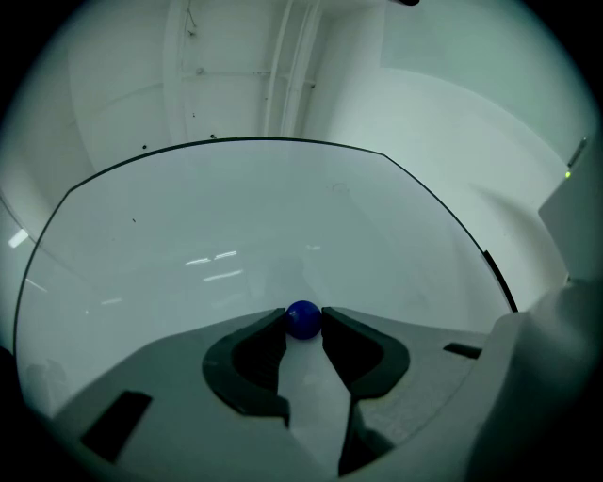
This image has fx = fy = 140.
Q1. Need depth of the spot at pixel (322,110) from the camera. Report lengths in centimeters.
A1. The camera is 146.4 centimeters from the spot at pixel (322,110).

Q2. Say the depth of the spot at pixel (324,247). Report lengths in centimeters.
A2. I'd estimate 15.4 centimeters.

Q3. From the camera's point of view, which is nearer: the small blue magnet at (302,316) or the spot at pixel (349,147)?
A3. Going with the small blue magnet at (302,316).

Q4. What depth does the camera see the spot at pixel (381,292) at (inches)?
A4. Roughly 5.2 inches.

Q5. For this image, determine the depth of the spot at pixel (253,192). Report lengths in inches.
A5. Maybe 7.4 inches.

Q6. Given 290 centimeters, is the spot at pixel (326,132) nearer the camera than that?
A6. Yes.

